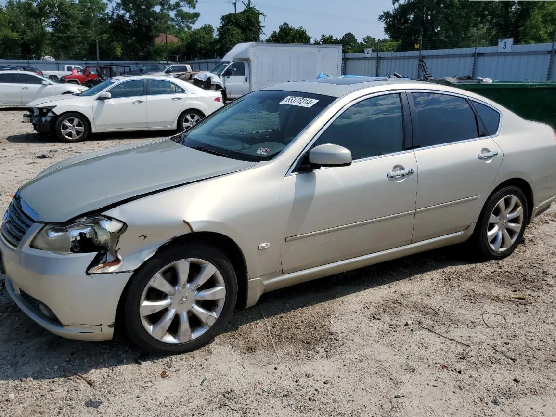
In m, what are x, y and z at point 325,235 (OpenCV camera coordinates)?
(0.33, 0.19, 3.67)

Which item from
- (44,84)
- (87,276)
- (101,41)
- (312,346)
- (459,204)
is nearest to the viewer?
(87,276)

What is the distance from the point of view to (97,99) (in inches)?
454

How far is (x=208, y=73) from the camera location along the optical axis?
20359 mm

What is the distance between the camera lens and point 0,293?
3.96 m

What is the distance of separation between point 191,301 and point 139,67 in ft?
121

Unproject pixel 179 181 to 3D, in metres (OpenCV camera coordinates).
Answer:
(-0.62, -0.17, 3.25)

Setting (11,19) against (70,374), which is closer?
(70,374)

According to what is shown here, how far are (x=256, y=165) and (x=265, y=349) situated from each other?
1.21 metres

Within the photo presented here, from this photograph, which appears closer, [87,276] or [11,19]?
[87,276]

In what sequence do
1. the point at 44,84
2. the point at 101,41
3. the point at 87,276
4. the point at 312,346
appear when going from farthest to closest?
the point at 101,41, the point at 44,84, the point at 312,346, the point at 87,276

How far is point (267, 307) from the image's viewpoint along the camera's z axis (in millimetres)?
3942

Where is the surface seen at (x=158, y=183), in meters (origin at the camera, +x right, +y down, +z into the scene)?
(-0.75, -0.16, 3.24)

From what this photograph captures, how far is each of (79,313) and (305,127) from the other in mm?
1960

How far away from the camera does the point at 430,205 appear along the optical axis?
4.17 metres

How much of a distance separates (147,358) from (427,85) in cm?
316

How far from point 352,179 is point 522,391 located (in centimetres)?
171

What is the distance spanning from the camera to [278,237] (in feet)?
11.3

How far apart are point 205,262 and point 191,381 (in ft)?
2.29

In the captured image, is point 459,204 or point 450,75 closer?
point 459,204

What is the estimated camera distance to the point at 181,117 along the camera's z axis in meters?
12.4

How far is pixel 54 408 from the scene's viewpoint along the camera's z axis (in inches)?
108

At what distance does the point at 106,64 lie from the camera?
39688 mm
